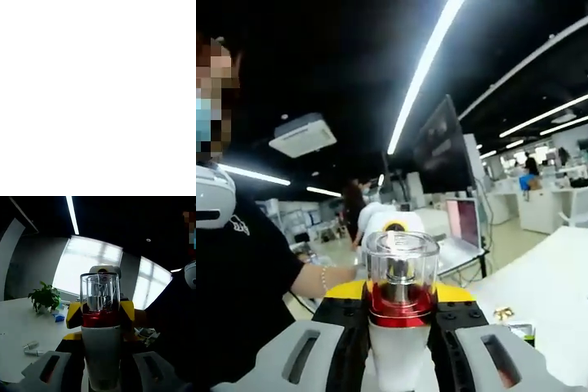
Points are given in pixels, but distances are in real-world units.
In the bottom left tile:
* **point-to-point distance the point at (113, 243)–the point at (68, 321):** 9 ft
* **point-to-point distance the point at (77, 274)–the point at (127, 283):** 5 ft
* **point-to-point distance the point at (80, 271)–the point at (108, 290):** 8 ft
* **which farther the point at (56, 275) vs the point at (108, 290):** the point at (56, 275)
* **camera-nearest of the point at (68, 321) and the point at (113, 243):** the point at (68, 321)
